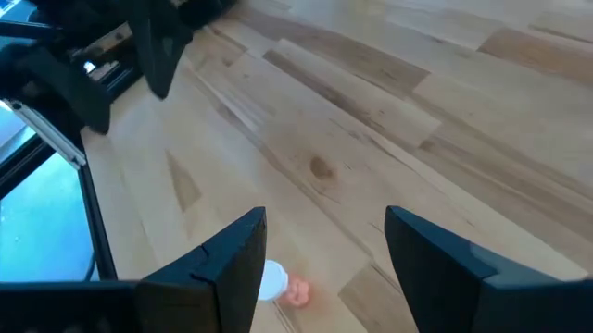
the spot at pixel (498, 58) observed depth ... 290 mm
closest to lens, the spot at pixel (495, 151) or the spot at pixel (524, 261) ... The spot at pixel (524, 261)
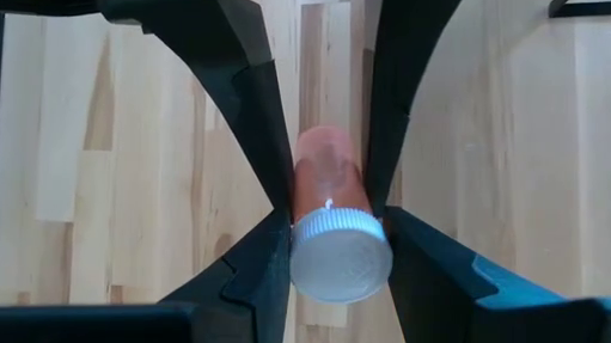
the spot at pixel (146, 81) observed depth ... 364 mm
closest to lens, the spot at pixel (273, 249) or the spot at pixel (508, 105) ... The spot at pixel (273, 249)
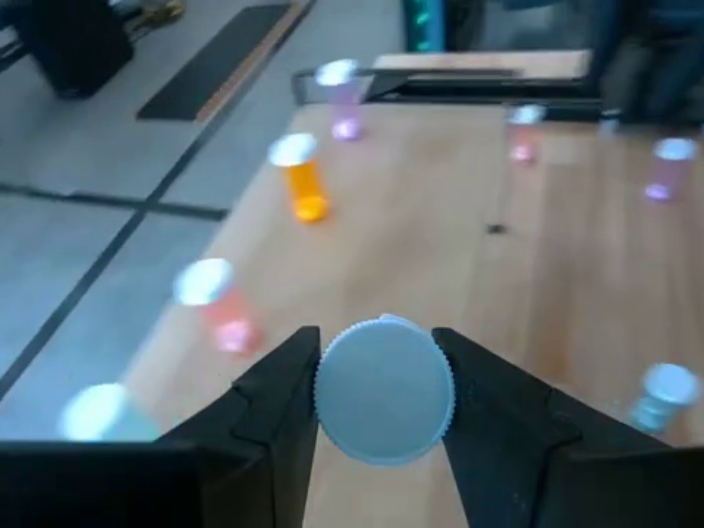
the spot at pixel (176, 60) observed depth ... 3110 mm
closest to lens, the spot at pixel (511, 477) or the spot at pixel (465, 305) ... The spot at pixel (511, 477)
